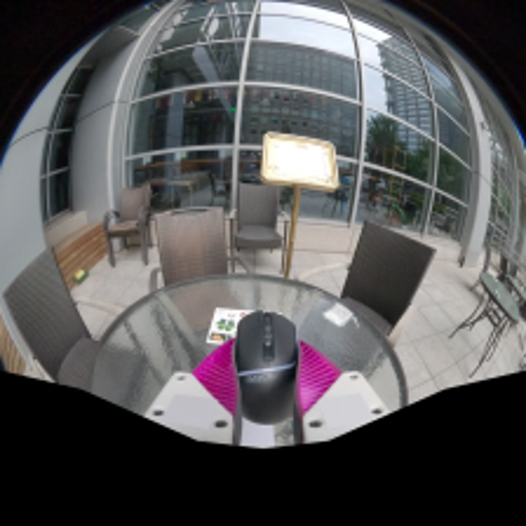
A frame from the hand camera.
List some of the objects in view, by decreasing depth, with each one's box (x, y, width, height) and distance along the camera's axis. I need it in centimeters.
1. brown wicker chair: [230, 183, 59, 89]; 254.2 cm
2. brown wicker chair: [103, 183, 50, 85]; 247.6 cm
3. palm tree: [366, 115, 38, 52]; 240.4 cm
4. brown wicker chair: [150, 207, 80, 84]; 137.9 cm
5. brown wicker chair: [340, 221, 97, 124]; 110.2 cm
6. gold sign stand: [261, 132, 77, 147]; 103.2 cm
7. white card: [207, 308, 47, 37]; 60.2 cm

